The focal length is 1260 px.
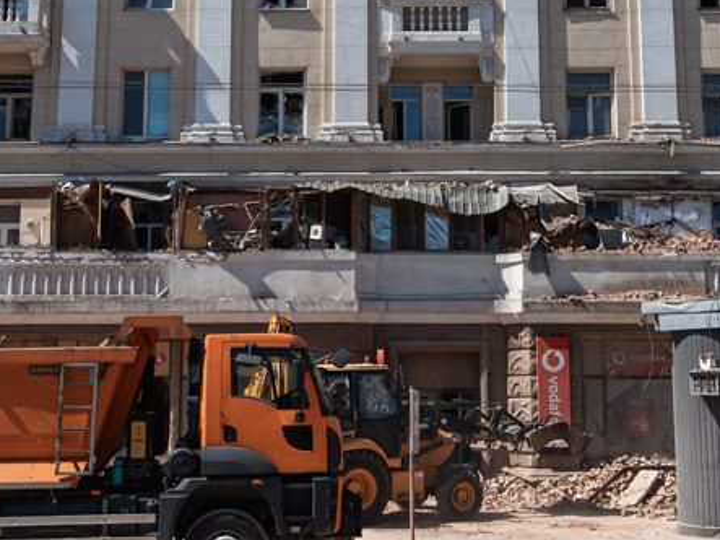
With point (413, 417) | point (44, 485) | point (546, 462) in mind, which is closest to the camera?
point (44, 485)

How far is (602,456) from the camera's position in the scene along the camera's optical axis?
2774 centimetres

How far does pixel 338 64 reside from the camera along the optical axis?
103 ft

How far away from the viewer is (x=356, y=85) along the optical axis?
31220 mm

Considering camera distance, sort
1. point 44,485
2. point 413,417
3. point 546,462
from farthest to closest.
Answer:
point 546,462
point 413,417
point 44,485

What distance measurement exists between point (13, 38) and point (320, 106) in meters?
7.70

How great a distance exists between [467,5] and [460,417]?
10675mm

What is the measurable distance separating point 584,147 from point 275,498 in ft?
57.9

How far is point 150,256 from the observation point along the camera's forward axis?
91.6ft

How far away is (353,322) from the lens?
2819cm

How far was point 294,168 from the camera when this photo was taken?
30.5m

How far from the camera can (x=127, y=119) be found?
1238 inches

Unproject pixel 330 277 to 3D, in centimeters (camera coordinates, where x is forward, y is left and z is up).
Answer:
(2789, 64, -15)

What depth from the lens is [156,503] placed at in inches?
579

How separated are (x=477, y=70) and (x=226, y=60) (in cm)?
634

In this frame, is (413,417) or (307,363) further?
(413,417)

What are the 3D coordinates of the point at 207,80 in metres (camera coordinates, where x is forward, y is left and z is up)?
(31.31, 3.81, 4.75)

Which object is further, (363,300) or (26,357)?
(363,300)

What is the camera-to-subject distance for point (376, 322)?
2833 cm

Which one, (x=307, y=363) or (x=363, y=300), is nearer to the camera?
(x=307, y=363)

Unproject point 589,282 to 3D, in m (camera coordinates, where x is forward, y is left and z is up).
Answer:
(27.96, -5.11, -0.26)

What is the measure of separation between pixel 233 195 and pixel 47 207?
4413 millimetres

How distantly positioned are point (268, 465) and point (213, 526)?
2.99 feet
